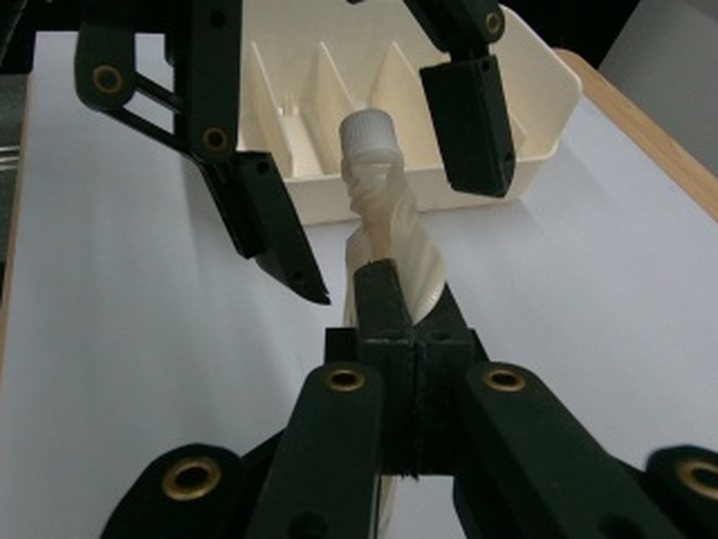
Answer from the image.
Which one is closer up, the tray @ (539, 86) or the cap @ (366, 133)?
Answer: cap
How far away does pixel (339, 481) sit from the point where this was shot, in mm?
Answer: 52
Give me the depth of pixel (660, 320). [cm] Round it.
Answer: 31
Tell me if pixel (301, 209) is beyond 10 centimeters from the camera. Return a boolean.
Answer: True
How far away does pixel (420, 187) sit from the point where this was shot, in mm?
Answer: 313
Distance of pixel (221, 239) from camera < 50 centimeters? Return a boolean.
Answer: True
